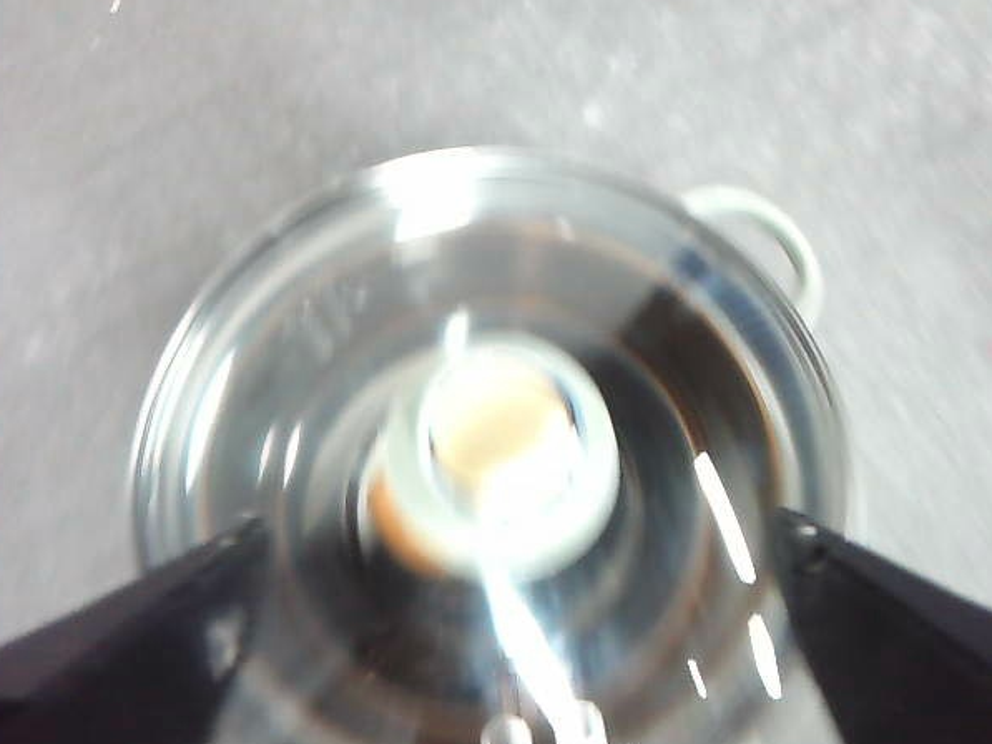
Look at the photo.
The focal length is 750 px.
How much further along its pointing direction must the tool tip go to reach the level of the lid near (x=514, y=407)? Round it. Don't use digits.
nine centimetres
